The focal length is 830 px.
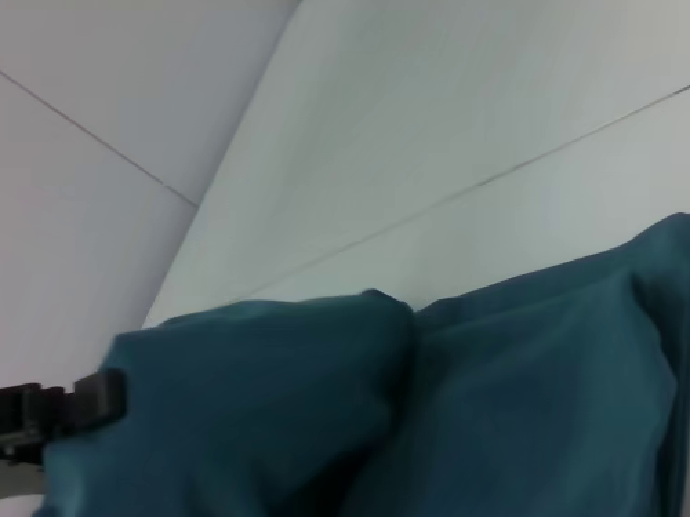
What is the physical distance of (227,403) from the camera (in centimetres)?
38.1

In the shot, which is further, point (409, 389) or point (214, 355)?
point (409, 389)

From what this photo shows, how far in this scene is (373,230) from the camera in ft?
2.012

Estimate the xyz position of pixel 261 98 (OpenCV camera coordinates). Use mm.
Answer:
(-112, -214, 1119)

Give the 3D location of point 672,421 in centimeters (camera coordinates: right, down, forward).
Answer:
(12.1, 6.0, 31.1)

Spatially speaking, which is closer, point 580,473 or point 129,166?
point 580,473

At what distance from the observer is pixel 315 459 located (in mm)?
402

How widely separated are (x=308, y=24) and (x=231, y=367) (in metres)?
0.832

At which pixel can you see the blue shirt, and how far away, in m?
[545, 389], 0.380 m

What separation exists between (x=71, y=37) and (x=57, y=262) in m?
0.274

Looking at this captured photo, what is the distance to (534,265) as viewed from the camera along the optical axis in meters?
0.437

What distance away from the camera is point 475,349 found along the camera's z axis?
43.3cm

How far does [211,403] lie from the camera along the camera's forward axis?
1.243 ft

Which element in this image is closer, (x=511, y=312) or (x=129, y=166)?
(x=511, y=312)

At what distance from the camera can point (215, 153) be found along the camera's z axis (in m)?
1.097

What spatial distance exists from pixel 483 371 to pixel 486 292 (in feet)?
0.174

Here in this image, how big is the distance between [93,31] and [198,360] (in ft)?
2.465

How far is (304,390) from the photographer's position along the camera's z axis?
1.308 feet
